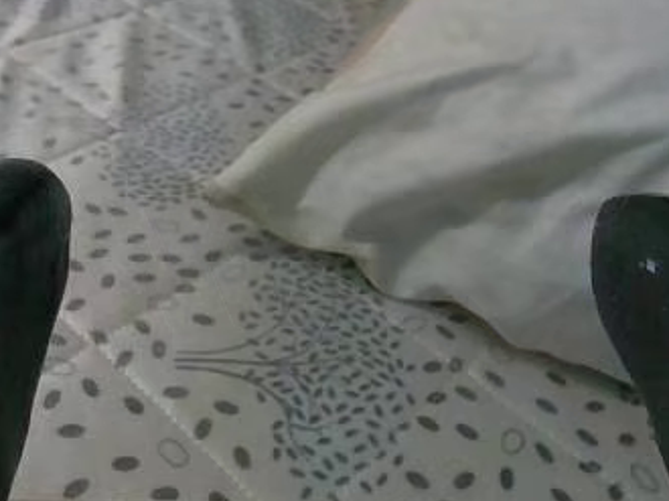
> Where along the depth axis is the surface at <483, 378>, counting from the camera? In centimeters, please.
Roughly 33.6 cm from the viewpoint.
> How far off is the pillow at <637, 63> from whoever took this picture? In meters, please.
Close to 0.301 m.
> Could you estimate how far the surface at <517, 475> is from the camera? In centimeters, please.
Estimated at 30.7 cm.
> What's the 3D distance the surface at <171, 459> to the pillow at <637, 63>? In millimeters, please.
They're about 215 mm apart.
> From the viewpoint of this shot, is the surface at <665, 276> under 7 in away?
yes
